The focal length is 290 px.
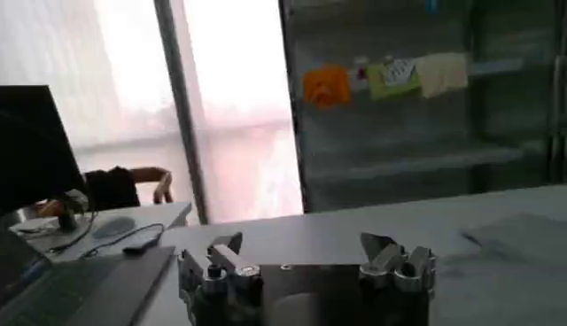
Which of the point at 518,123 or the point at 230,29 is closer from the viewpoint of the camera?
the point at 518,123

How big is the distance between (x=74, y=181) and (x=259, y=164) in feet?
3.46

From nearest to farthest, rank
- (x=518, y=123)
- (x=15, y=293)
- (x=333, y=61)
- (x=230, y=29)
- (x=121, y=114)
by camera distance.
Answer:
1. (x=15, y=293)
2. (x=518, y=123)
3. (x=333, y=61)
4. (x=230, y=29)
5. (x=121, y=114)

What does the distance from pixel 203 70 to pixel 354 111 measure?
3.016 ft

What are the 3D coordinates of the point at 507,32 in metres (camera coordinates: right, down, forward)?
(0.927, -0.558, 1.206)

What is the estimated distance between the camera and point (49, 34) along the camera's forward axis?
174.7cm

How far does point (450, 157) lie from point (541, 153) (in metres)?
0.32

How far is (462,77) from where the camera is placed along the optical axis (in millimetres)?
1130

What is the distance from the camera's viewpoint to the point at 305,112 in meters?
1.54

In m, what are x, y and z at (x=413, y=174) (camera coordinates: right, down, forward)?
(0.693, 0.045, 1.568)

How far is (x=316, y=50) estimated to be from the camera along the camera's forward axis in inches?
58.71

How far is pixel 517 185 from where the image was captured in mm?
1360

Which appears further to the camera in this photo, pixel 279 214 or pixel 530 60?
pixel 279 214

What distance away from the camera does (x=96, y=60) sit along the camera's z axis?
5.816 feet

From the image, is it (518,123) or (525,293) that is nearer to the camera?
(525,293)

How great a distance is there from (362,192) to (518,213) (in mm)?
1033

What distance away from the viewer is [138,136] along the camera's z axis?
1872 millimetres

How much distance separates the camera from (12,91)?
2.481 ft

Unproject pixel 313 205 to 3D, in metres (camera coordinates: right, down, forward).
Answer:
(0.160, 0.219, 1.630)

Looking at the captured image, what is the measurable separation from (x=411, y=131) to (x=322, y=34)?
2.236ft

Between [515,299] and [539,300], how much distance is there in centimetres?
2.4

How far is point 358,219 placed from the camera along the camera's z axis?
25.47 inches

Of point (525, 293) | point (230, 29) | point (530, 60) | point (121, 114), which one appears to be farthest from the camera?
point (121, 114)
